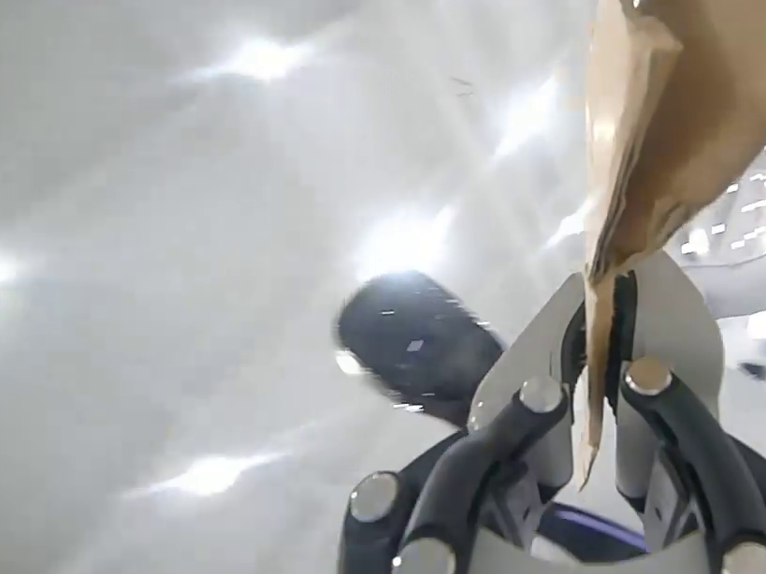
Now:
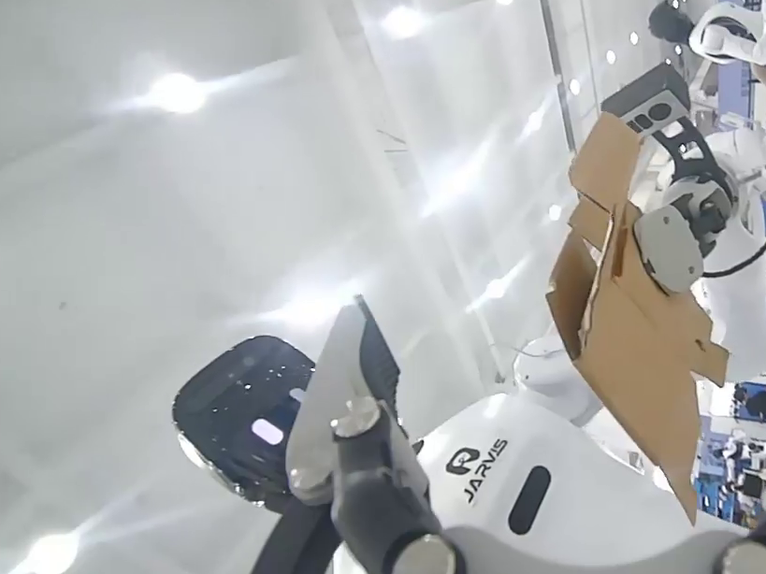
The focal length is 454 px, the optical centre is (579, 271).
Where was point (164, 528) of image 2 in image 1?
[300, 450]
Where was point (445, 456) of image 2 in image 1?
hidden
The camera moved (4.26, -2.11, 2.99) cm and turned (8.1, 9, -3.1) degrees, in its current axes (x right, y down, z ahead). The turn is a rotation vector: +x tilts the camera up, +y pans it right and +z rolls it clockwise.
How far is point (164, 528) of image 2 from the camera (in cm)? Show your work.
Same point in image 1: (300, 450)
Lens distortion: too large to triangulate
Depth by eye ≈ 291.2 cm
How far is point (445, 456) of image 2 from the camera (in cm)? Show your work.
Same point in image 1: hidden, so can't triangulate
Depth by eye ≈ 46.4 cm
